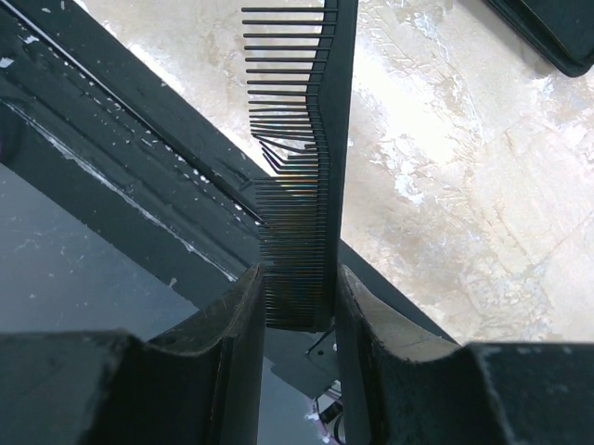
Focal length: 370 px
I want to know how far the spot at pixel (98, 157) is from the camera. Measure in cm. 32.3 centimeters.
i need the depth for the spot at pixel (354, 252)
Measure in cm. 37.1 centimeters.
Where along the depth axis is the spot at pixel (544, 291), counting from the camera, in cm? 39.5 centimeters.
